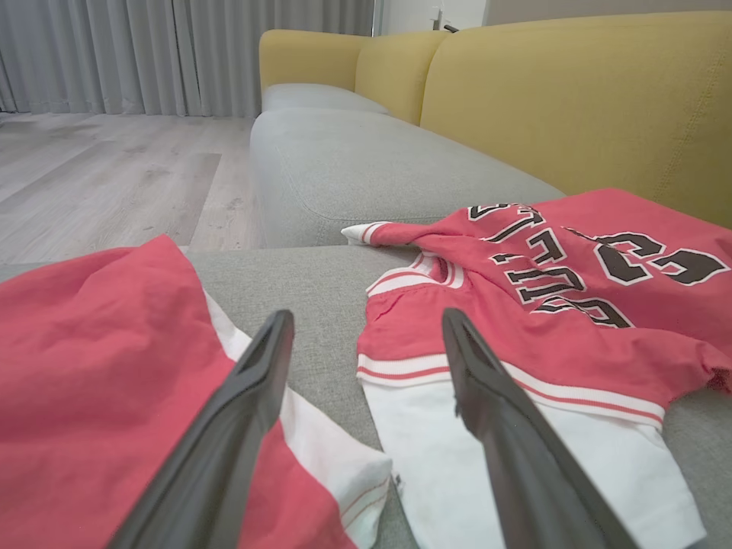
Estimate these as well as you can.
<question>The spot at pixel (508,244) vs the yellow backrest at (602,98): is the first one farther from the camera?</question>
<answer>No.</answer>
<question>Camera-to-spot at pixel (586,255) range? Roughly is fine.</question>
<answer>26 cm.</answer>
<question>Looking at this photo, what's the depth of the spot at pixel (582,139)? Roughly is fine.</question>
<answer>77 cm.</answer>
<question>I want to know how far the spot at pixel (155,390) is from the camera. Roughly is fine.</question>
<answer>17 cm.</answer>
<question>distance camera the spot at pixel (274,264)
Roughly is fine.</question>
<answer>33 cm.</answer>
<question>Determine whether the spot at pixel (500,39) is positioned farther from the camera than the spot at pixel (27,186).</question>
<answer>No.</answer>
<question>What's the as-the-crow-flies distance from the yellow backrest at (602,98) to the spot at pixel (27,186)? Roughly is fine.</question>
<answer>197 cm.</answer>
